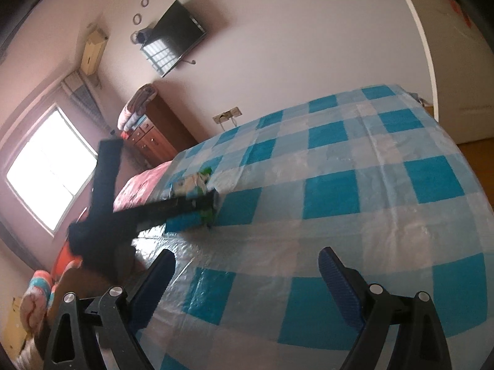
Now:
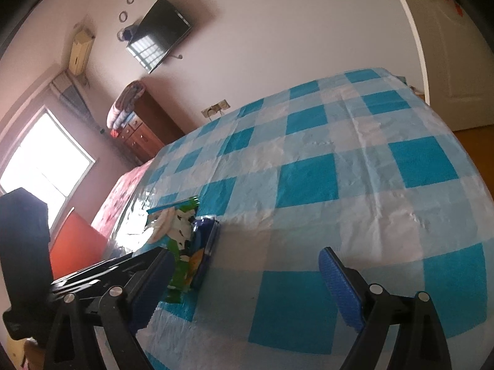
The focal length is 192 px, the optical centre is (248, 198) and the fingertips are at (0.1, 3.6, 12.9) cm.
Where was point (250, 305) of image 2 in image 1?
[280, 309]
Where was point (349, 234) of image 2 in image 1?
[370, 244]
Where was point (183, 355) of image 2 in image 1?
[209, 356]
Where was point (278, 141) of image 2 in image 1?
[301, 154]
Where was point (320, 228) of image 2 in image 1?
[345, 238]
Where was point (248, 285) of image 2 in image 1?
[277, 290]
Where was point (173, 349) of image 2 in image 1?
[198, 351]
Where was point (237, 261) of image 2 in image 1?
[266, 268]
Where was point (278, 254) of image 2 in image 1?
[307, 262]
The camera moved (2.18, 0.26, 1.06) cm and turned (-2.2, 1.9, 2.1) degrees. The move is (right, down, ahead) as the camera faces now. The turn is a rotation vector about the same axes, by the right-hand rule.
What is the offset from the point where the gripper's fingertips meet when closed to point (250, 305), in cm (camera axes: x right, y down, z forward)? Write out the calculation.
Same point in image 1: (280, 309)
Lens distortion: too large to triangulate
Depth ≈ 12.2 cm
Right of the camera ≈ 0.2 cm
Down from the camera ≈ 7.7 cm
From the fingertips = (right, down, depth) − fingertips = (0.2, 7.7, 12.2) − (0.1, 3.6, 12.9) = (0.1, 4.1, -0.7) cm
Between the fingers? no
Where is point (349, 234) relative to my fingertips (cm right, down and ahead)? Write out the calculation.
Same point in image 1: (370, 244)
Lens distortion: too large to triangulate
Depth ≈ 11.7 cm
Right of the camera ≈ 6.9 cm
Down from the camera ≈ 2.4 cm
From the fingertips = (right, down, depth) − fingertips = (6.9, 2.4, 11.7) − (0.1, 3.6, 12.9) = (6.8, -1.2, -1.2) cm
Between the fingers? no
